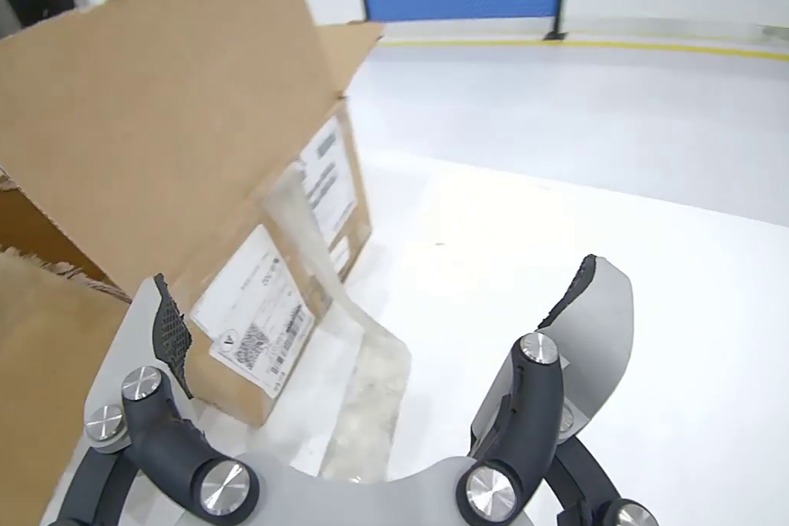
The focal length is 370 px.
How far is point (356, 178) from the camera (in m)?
0.358
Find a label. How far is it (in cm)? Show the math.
Position in the image: (255, 316)
Opposite edges: (225, 364), (290, 275)
Size in pixels = √((290 − 225)² + (364 − 275)²) = 110 px
Actual size ≈ 7.8 cm
Depth = focal length × actual size / size in pixels = 370 × 7.8 / 110 = 26.2 cm
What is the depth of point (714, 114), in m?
1.505
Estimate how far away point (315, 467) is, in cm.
27.0
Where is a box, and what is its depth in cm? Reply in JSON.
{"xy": [147, 118], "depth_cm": 18.1}
